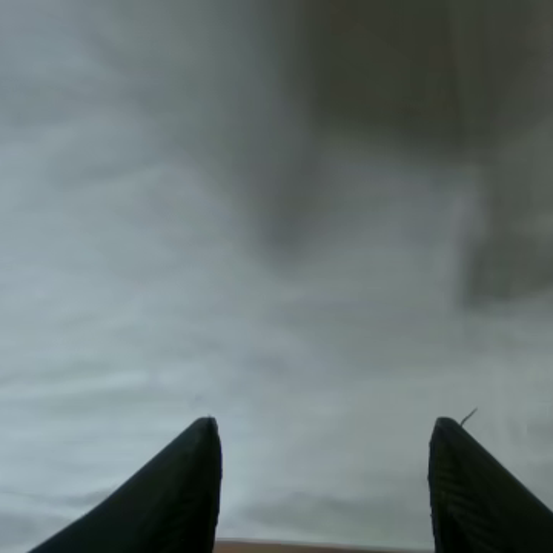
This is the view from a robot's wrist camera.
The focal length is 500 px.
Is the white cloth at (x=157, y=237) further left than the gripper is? yes
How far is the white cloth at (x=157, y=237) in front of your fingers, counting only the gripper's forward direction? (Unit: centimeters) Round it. 4 cm
